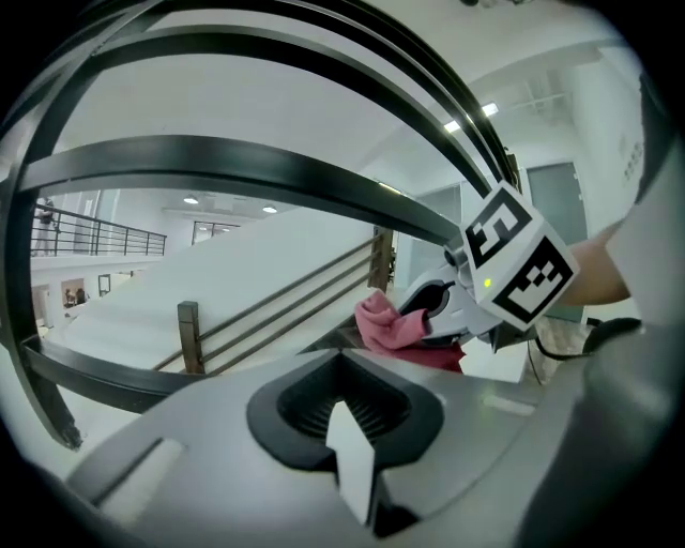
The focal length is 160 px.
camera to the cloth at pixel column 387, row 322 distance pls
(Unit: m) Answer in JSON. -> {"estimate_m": 0.18}
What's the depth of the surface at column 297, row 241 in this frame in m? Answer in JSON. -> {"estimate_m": 1.51}
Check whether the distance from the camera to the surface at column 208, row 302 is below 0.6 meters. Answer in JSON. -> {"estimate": false}
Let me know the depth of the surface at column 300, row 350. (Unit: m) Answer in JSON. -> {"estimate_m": 1.60}
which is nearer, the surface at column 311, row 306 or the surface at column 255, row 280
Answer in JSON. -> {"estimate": "surface at column 255, row 280"}
